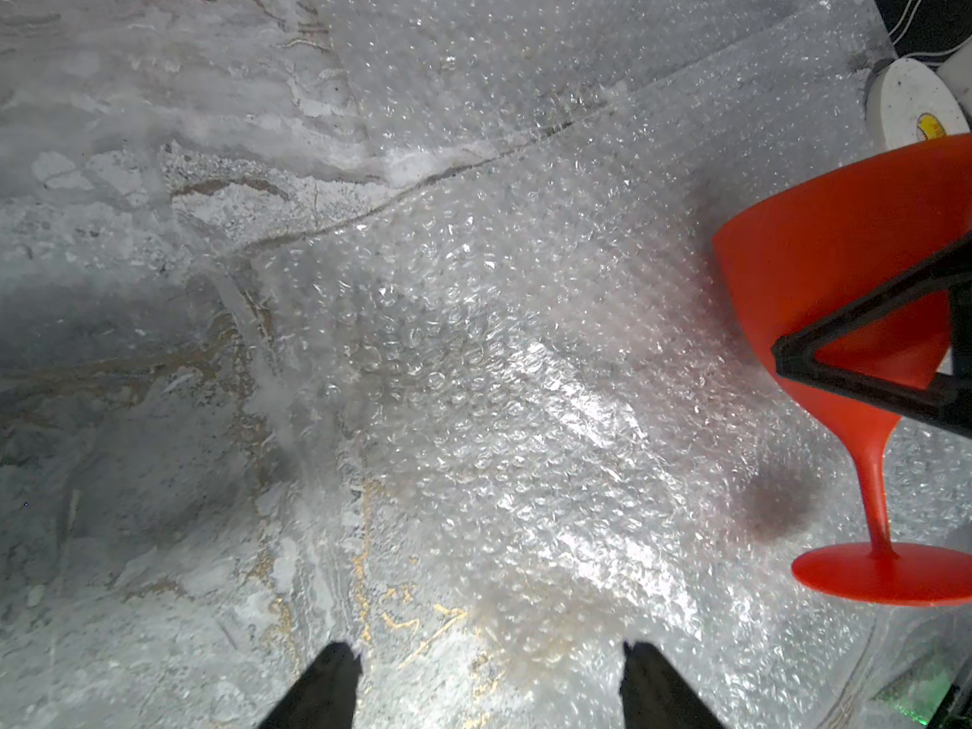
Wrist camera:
how far do the fingers have to go forward to get to the bubble wrap located at [592, 485]
Answer in millimeters.
=> 121
Is the robot's tool lined up with the bubble wrap located at [592, 485], allowing 30 mm of error? Yes or no?
=> no
